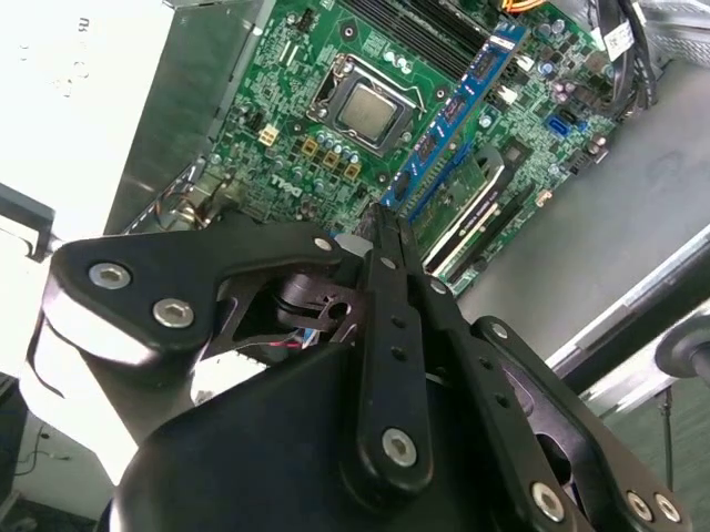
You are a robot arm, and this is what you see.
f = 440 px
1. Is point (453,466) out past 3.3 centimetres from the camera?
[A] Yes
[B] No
[A] Yes
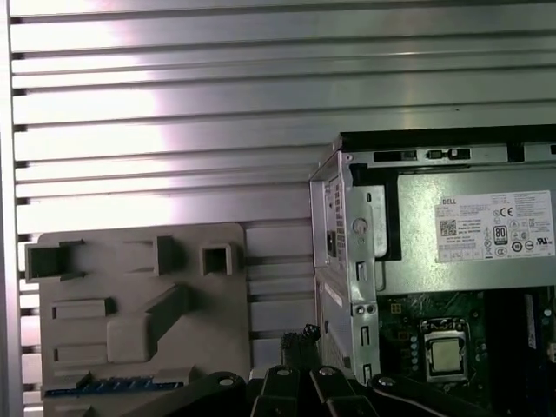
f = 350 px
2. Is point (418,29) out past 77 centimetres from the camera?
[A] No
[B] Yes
[A] No
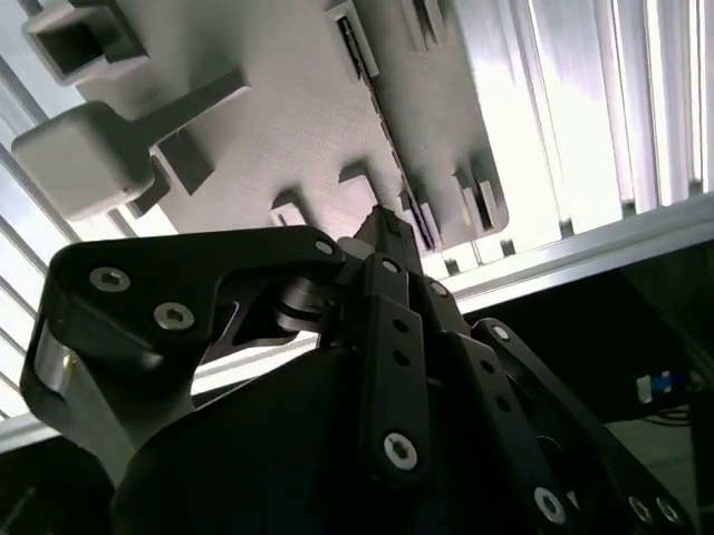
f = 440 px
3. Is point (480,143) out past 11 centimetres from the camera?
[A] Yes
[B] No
[A] Yes
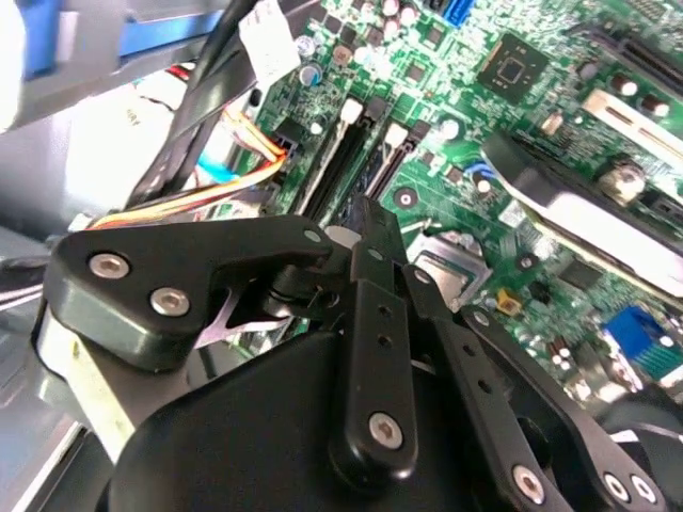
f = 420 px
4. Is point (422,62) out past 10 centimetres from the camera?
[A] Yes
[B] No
[A] Yes
